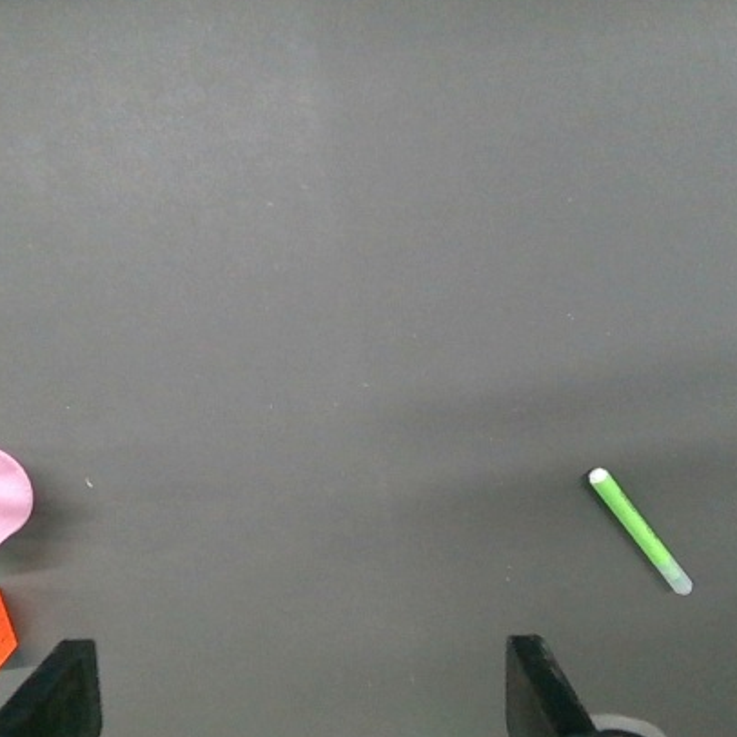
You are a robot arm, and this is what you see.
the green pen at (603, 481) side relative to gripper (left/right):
Right
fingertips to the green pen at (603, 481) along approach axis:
385 millimetres
